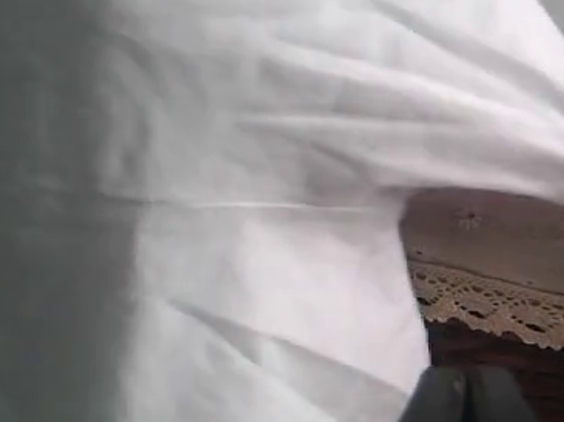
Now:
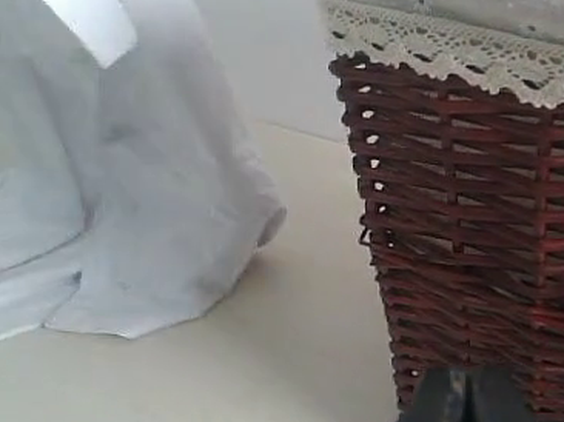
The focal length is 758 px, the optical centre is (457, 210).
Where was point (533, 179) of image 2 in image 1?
hidden
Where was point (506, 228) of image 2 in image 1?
out of view
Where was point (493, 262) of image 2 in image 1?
out of view
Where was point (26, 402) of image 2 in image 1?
out of view
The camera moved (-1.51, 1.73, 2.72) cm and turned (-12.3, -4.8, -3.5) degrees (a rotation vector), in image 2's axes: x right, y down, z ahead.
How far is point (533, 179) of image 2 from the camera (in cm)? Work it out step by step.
In image 1: hidden, so can't triangulate
Depth ≈ 30.0 cm
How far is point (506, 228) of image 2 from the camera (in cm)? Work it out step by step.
In image 1: out of view, so can't triangulate
Depth ≈ 32.4 cm
